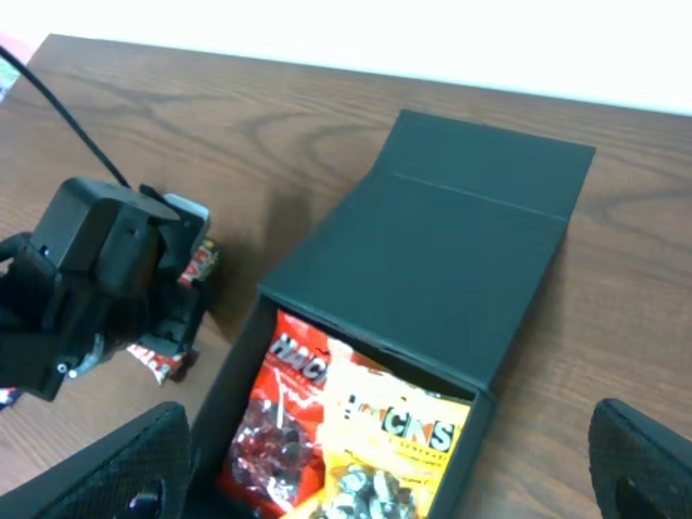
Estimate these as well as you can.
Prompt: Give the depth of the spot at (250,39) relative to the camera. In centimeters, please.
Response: 62.9 centimeters

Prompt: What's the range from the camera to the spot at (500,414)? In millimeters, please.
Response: 372 millimeters

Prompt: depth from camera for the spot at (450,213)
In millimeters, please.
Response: 432 millimeters

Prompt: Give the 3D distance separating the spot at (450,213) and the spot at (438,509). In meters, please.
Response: 0.241 meters

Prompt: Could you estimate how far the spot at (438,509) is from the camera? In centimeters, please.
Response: 31.4 centimeters

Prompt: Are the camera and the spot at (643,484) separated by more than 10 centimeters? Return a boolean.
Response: False

